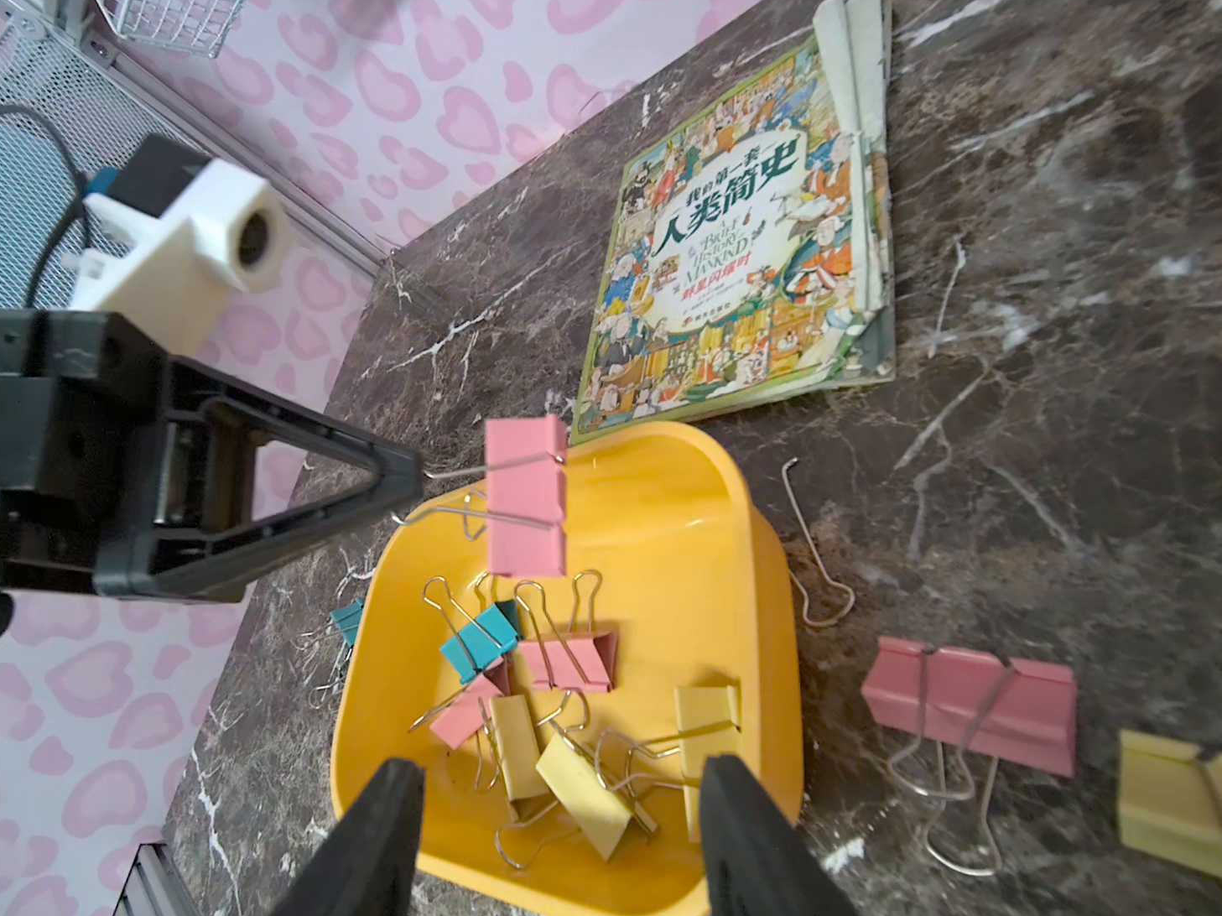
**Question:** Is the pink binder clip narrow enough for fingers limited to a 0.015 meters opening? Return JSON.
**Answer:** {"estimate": false}

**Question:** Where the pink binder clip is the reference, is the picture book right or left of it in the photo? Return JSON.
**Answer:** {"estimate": "right"}

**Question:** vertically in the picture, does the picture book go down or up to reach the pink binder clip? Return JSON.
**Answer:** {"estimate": "down"}

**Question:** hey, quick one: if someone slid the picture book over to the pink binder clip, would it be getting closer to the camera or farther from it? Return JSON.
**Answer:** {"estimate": "closer"}

